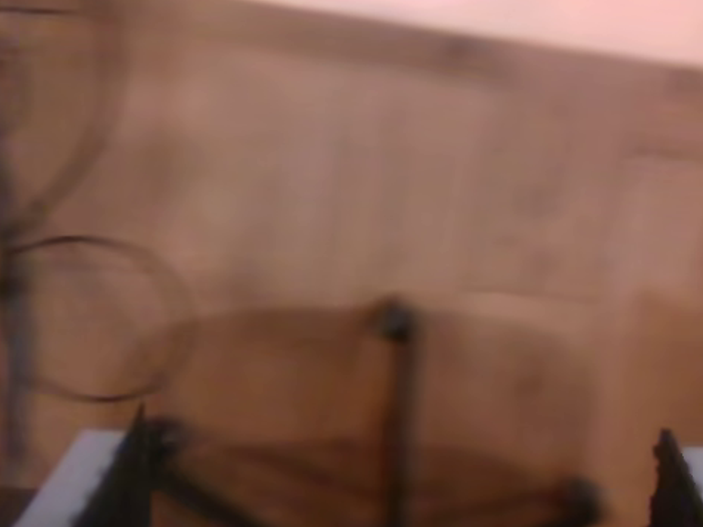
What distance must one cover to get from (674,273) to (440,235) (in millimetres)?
165

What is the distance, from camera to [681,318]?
24.76 inches

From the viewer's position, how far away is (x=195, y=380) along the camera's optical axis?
2.175ft

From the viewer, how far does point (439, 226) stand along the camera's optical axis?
0.630m

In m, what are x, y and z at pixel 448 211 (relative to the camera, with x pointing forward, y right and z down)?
(0.625, 0.068, -0.036)

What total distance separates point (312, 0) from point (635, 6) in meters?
0.133

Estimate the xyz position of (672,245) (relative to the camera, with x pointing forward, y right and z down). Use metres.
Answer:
(0.609, 0.221, -0.012)

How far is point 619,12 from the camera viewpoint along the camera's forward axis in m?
0.362

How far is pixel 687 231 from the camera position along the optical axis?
1.981ft

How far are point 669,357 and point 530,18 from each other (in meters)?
0.364

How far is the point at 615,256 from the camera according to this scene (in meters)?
0.619

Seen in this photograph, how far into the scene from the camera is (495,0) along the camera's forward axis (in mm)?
356

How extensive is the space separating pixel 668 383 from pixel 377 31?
32.8 centimetres

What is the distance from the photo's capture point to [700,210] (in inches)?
23.49

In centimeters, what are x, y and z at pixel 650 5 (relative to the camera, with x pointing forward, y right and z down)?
(36.2, 12.3, -10.7)

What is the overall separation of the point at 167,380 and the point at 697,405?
0.385 m

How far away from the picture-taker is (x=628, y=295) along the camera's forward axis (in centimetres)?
62.9
